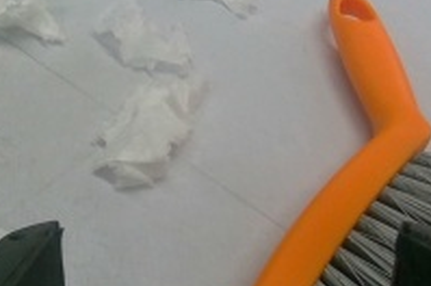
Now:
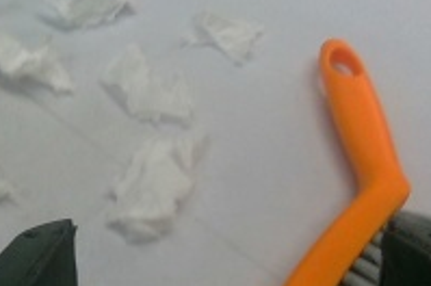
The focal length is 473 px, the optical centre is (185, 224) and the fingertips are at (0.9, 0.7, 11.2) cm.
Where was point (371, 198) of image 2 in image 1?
[387, 142]
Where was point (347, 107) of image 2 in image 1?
[360, 54]
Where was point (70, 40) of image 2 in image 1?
out of view
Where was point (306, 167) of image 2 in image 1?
[314, 115]
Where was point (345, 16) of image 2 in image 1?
out of view
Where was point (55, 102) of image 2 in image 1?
[43, 52]
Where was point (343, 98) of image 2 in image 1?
[355, 45]
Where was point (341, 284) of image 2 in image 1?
[346, 243]
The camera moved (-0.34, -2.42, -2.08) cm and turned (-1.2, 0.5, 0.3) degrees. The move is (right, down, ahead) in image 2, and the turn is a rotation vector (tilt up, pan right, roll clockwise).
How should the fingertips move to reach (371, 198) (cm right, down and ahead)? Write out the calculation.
In image 1: (387, 142)
Lens distortion: small
With the camera's turn undone = (387, 142) rotated by (1.2, -0.5, -0.3) degrees = (382, 131)
Parallax in y = 131 − 198 = -67 px
Pixels from centre = 131 − 224 = -93 px
Depth = (focal length × move down − pixels from centre × move ahead) ÷ parallax = (473 × (-2.42) − (-93) × (-2.08)) ÷ (-67) = (-1144.66 − 193.44) ÷ (-67) = -1338.1 ÷ (-67) = 20.0 cm
Right of the camera = (x − centre x) × depth ÷ focal length = (371 − 185) × 20.0 ÷ 473 = 7.9 cm
Down from the camera = (y − centre y) × depth ÷ focal length = (198 − 224) × 20.0 ÷ 473 = -1.1 cm
Offset = (right, down, depth) − fingertips = (7.9, -1.1, 20.0) − (0.9, 0.7, 11.2) = (7.0, -1.8, 8.8) cm
Between the fingers? no
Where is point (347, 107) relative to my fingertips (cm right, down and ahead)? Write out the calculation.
In image 1: (360, 54)
Lens distortion: small
With the camera's turn undone = (360, 54) rotated by (1.2, -0.5, -0.3) degrees = (356, 42)
Parallax in y = 42 − 107 = -65 px
Pixels from centre = 42 − 224 = -182 px
Depth = (focal length × move down − pixels from centre × move ahead) ÷ parallax = (473 × (-2.42) − (-182) × (-2.08)) ÷ (-65) = (-1144.66 − 378.56) ÷ (-65) = -1523.22 ÷ (-65) = 23.4 cm
Right of the camera = (x − centre x) × depth ÷ focal length = (347 − 185) × 23.4 ÷ 473 = 8.0 cm
Down from the camera = (y − centre y) × depth ÷ focal length = (107 − 224) × 23.4 ÷ 473 = -5.8 cm
Offset = (right, down, depth) − fingertips = (8.0, -5.8, 23.4) − (0.9, 0.7, 11.2) = (7.1, -6.5, 12.2) cm
Between the fingers? no
